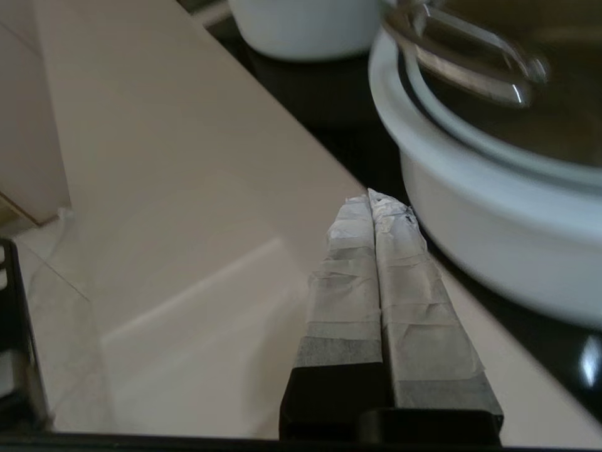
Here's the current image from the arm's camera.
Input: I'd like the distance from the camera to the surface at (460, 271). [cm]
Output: 30.0
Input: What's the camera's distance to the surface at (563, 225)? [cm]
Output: 18.2
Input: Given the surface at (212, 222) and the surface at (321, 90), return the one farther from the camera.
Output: surface at (321, 90)
